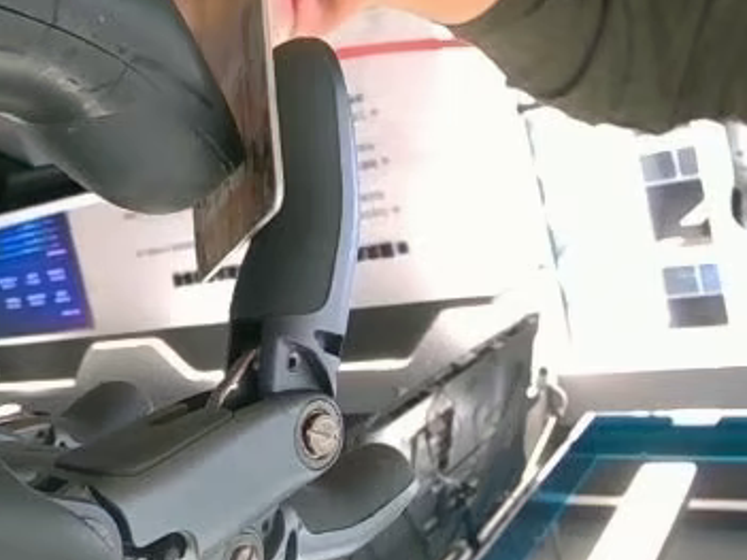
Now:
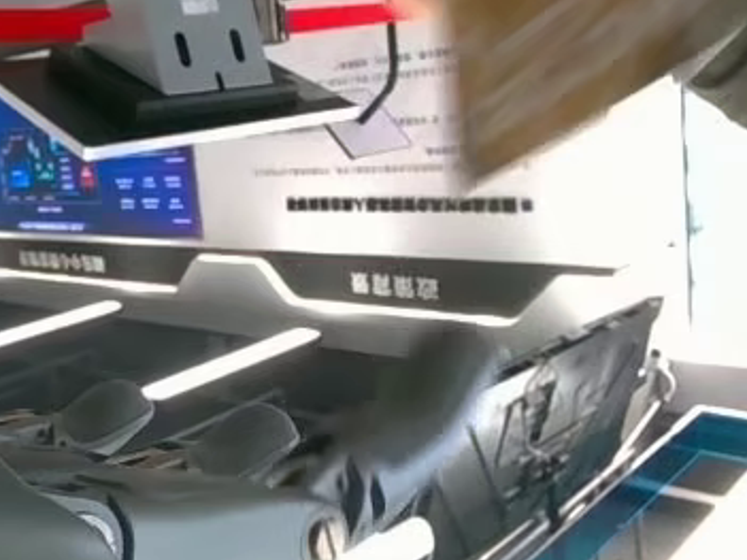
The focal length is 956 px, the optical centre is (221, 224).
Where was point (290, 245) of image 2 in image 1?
[182, 321]
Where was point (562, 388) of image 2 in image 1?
[461, 413]
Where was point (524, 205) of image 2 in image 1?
[400, 248]
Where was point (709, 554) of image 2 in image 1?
[618, 552]
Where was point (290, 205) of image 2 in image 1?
[177, 281]
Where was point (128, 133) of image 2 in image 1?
[1, 205]
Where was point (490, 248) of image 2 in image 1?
[374, 293]
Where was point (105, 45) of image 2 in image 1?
out of view
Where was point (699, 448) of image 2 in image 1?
[595, 453]
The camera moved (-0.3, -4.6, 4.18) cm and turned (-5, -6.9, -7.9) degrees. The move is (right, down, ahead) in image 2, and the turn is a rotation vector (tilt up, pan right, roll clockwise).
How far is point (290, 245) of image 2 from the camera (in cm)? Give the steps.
Match in image 1: (182, 321)
Lens distortion: small
With the camera's turn undone = (182, 321) rotated by (5, 6.9, 7.9) degrees = (290, 239)
Disparity in y = 239 - 245 = -6 px, too small to triangulate
Estimated depth ~ 785.8 cm
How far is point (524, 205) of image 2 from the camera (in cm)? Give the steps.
Match in image 1: (400, 248)
Lens distortion: small
With the camera's turn undone = (400, 248) rotated by (5, 6.9, 7.9) degrees = (523, 197)
Disparity in y = 197 - 205 = -8 px, too small to triangulate
Estimated depth ~ 659.2 cm
